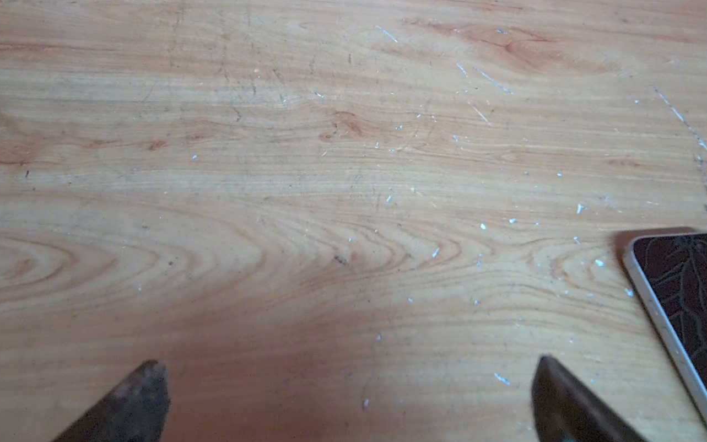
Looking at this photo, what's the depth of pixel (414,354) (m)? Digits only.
0.174
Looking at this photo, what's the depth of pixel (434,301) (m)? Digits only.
0.187
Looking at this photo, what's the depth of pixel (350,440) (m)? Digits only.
0.156
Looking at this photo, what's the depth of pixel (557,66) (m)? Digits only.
0.288
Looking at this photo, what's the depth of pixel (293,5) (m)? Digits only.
0.283
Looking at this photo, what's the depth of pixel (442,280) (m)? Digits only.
0.192
